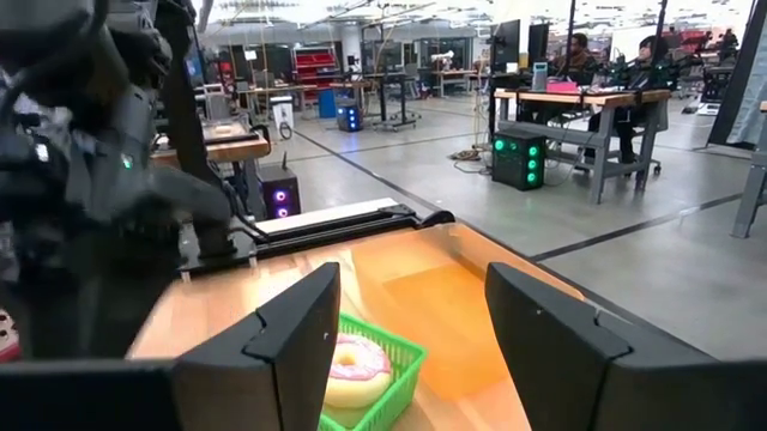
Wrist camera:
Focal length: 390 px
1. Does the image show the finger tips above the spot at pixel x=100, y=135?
no
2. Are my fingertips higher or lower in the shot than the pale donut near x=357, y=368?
higher
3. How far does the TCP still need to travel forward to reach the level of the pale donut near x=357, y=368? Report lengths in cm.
16.2
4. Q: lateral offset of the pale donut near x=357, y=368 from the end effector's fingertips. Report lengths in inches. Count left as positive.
1.2
